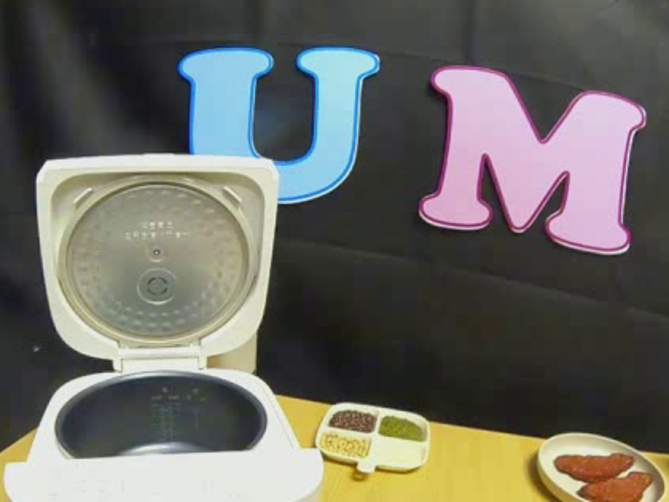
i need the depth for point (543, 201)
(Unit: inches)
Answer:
29.8 in
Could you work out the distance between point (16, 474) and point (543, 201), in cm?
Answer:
77.8 cm
